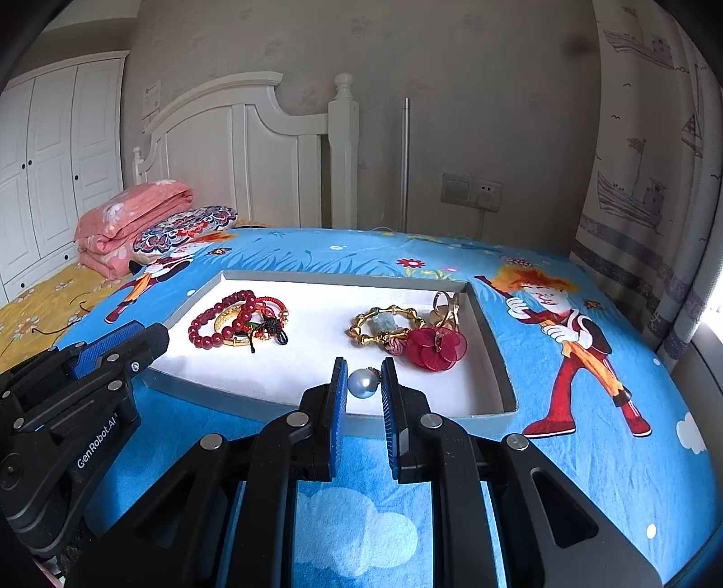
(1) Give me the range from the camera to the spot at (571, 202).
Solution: I'd estimate 24.3 inches.
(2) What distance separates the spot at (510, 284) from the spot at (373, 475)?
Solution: The distance is about 12.7 inches.
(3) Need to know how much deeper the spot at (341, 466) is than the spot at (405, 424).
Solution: Looks like 3.0 inches.
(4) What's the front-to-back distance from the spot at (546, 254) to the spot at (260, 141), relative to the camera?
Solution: It's 14.5 inches deeper.
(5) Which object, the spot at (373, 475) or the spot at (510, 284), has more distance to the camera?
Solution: The spot at (510, 284).
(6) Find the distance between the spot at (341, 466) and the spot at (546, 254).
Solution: About 21.7 inches apart.
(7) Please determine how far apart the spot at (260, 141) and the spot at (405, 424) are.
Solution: The distance is about 41.9 inches.
